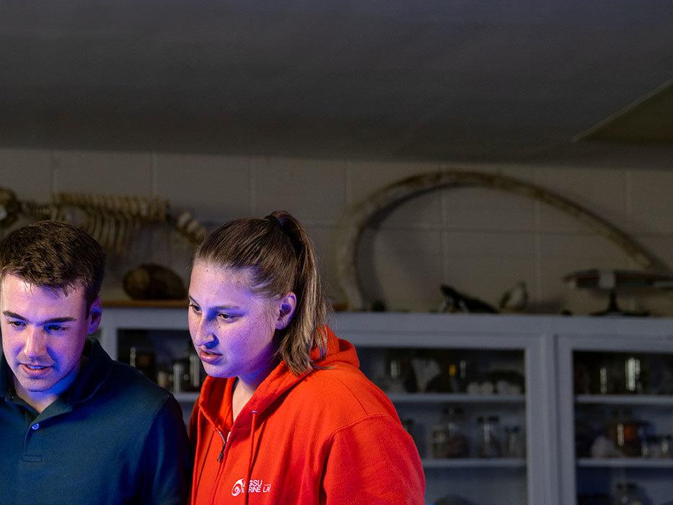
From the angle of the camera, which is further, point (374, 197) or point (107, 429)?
point (374, 197)

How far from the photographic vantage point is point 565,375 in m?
5.16

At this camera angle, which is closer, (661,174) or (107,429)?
(107,429)

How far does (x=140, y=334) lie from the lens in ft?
16.4

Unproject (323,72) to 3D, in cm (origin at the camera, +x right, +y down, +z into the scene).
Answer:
(-5, -63, 432)

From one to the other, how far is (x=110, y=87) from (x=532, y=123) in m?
1.71

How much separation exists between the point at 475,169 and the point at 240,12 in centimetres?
219

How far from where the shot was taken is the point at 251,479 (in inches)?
75.9

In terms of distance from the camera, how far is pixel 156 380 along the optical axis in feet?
16.4

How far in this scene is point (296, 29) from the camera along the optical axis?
3.89 metres

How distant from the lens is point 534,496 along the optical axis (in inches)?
198

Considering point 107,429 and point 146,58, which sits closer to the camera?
point 107,429

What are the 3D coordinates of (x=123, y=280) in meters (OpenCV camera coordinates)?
(-0.89, 0.12, 5.04)

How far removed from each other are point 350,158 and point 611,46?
1.69 m

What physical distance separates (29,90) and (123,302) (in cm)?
90

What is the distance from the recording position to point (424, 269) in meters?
5.63

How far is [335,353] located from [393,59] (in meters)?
2.29

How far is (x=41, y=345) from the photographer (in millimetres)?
2011

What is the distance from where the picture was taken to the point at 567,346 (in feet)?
17.0

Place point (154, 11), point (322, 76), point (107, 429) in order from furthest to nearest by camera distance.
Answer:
point (322, 76), point (154, 11), point (107, 429)

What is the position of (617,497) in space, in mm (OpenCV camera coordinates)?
(1210, 1061, 5385)

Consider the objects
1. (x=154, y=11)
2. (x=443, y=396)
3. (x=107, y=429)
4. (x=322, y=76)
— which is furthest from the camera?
(x=443, y=396)

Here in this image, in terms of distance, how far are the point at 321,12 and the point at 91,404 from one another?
193 cm
